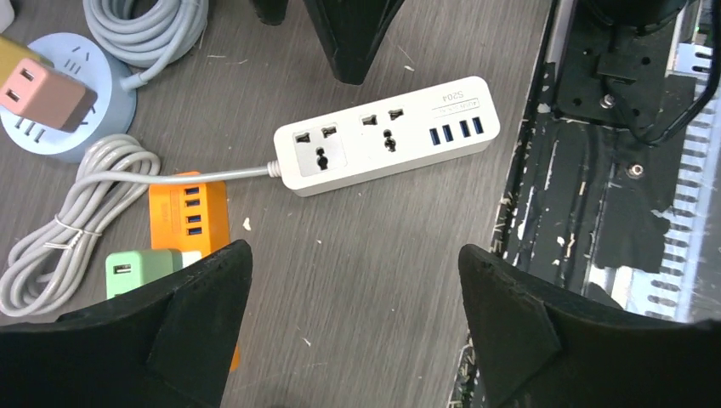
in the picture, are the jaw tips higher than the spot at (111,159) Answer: No.
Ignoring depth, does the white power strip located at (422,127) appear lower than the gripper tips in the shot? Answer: No.
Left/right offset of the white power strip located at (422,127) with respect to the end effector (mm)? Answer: Right by 46mm.
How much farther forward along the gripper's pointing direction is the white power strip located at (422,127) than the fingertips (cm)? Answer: 13cm.
